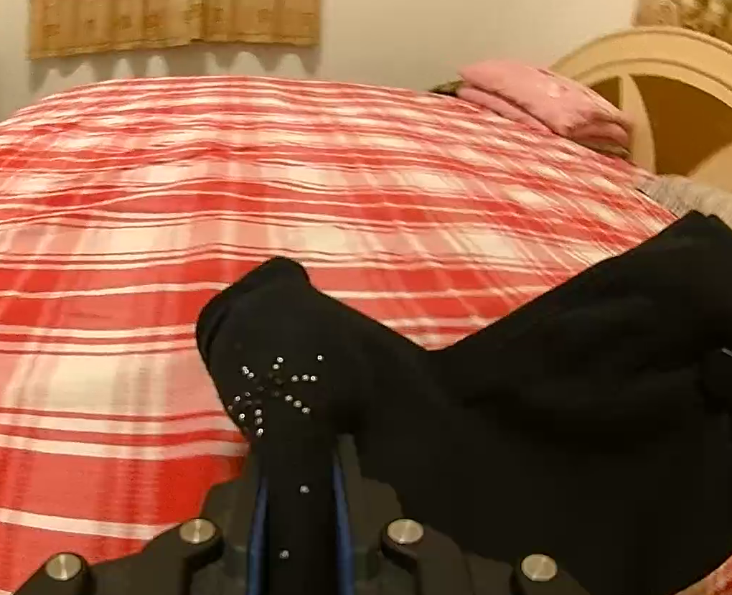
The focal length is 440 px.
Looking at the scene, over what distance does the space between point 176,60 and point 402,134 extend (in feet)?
5.86

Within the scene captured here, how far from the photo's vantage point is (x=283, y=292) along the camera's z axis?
0.470 feet

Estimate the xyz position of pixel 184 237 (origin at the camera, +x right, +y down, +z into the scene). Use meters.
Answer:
(-0.146, -0.051, 0.334)

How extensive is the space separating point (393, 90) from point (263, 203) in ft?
3.89

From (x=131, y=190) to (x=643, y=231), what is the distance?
0.74 metres

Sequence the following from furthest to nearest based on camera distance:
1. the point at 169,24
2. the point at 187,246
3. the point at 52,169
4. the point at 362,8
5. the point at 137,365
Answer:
the point at 362,8
the point at 169,24
the point at 52,169
the point at 187,246
the point at 137,365

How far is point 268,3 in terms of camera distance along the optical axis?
5.893 ft

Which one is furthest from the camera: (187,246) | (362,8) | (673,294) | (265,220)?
(362,8)

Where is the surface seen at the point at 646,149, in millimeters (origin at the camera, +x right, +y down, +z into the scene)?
(993, -525, 1241)

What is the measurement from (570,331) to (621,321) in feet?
0.09

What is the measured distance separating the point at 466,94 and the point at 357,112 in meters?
0.82

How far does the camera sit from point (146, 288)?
0.891 feet

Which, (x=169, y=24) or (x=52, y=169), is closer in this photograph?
(x=52, y=169)

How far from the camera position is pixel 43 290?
9.92 inches

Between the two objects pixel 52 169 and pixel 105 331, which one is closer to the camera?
pixel 105 331

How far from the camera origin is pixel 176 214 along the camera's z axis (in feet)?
1.21

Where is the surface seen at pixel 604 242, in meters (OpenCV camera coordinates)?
(0.321, -0.078, 0.523)

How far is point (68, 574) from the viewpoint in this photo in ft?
0.16

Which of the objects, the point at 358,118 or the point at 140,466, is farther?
the point at 358,118

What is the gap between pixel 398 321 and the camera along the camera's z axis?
0.29m

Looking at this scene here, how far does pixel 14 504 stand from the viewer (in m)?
0.14

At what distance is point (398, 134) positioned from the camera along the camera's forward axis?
0.74 meters

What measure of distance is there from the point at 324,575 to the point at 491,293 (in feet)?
0.95
